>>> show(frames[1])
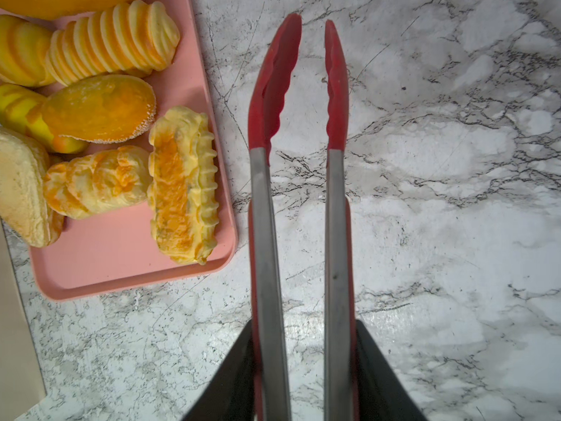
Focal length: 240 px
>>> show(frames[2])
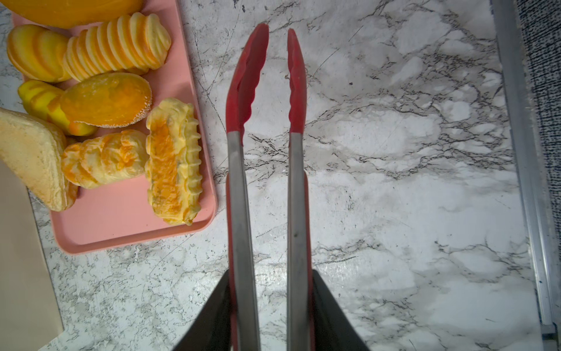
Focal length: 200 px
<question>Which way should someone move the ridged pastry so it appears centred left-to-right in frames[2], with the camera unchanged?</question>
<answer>Right</answer>
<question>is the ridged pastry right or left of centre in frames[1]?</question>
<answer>Left</answer>
